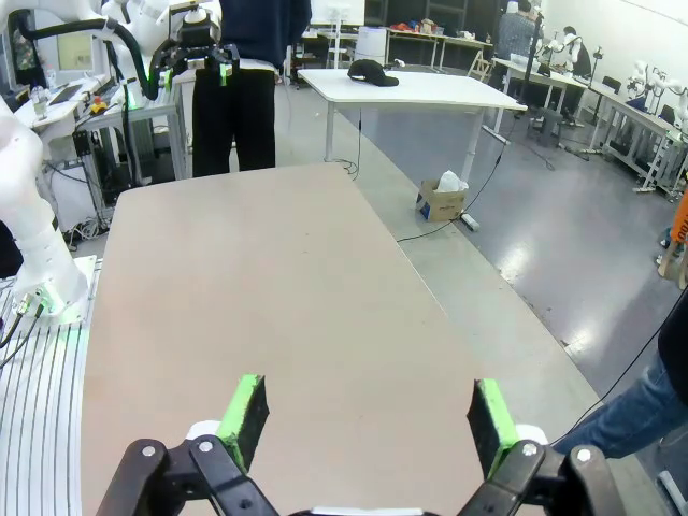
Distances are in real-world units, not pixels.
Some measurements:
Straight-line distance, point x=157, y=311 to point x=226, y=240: 220mm.
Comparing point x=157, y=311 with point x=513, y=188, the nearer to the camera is point x=157, y=311.
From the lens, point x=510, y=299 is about 2085mm away.
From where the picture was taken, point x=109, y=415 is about 454mm away.
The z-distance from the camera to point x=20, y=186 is 537mm.
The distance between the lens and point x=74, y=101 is 1875mm.
